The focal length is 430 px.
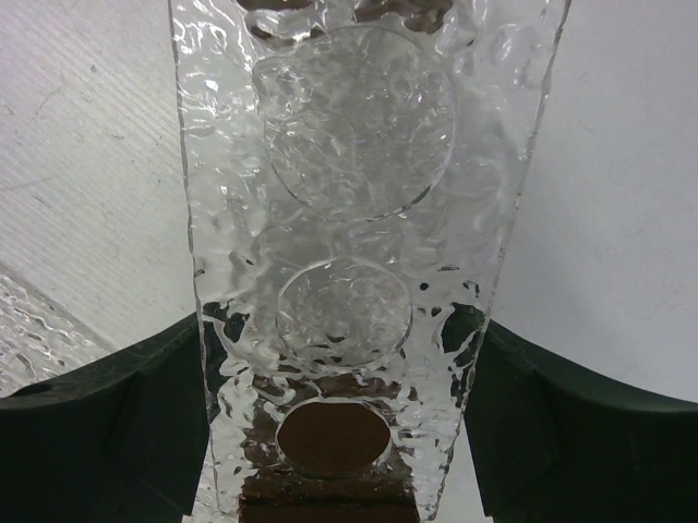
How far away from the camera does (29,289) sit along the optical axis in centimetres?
17.9

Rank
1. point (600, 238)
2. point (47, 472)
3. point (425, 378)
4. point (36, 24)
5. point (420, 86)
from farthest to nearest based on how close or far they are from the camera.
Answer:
point (600, 238), point (36, 24), point (425, 378), point (420, 86), point (47, 472)

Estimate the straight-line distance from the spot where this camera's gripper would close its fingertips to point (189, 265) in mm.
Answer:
69

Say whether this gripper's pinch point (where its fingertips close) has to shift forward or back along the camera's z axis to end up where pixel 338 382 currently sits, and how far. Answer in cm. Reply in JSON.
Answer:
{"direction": "back", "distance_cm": 3.9}

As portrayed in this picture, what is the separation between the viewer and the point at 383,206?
9.2 cm

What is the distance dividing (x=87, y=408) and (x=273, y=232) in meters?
0.047

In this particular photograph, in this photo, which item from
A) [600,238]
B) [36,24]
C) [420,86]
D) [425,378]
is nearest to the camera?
[420,86]

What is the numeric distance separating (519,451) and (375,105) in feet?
0.249

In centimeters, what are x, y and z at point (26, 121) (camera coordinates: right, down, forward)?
(-11.2, -4.9, 14.9)

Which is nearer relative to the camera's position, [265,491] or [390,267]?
[390,267]

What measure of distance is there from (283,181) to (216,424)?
0.236 ft

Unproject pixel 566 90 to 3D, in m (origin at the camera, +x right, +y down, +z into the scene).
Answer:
(0.077, -0.059, 0.148)

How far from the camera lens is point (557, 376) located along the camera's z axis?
0.083 metres

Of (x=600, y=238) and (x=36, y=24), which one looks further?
(x=600, y=238)

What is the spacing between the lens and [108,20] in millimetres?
135

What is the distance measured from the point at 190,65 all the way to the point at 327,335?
64mm

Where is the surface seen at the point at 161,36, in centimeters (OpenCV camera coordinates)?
(-6.0, -7.3, 13.8)

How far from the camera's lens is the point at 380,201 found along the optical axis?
0.299 feet

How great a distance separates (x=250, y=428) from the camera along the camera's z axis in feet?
0.387

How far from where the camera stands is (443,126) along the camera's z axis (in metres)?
0.086

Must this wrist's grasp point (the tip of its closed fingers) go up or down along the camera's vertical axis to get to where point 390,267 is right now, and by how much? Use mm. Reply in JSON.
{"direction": "up", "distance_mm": 17}

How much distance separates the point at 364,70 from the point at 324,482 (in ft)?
0.369

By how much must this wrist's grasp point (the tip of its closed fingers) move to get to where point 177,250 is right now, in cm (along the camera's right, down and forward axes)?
(-6.6, -2.3, 2.4)

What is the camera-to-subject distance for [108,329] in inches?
7.48

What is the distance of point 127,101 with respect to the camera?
0.481 feet

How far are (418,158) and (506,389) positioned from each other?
54 mm

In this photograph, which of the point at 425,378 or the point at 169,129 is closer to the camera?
the point at 425,378
